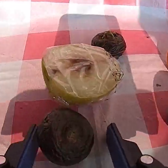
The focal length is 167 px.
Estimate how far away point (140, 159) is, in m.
0.074
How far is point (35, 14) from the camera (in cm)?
22.3
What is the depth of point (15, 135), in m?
0.128
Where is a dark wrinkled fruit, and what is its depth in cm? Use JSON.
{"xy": [66, 136], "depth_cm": 9.9}
